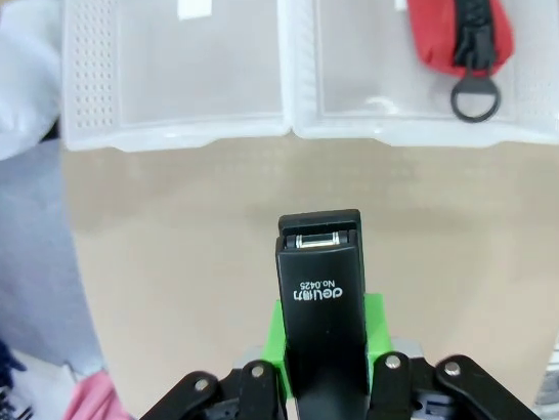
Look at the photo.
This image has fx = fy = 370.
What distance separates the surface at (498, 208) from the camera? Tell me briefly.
It's roughly 31.9 cm from the lens.
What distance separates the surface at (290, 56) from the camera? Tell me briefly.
It's roughly 25.5 cm from the lens.
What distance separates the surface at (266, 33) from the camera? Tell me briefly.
It's roughly 32.0 cm from the lens.
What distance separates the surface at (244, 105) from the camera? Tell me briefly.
It's roughly 33.9 cm from the lens.
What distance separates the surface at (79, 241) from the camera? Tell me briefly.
It's roughly 42.4 cm from the lens.
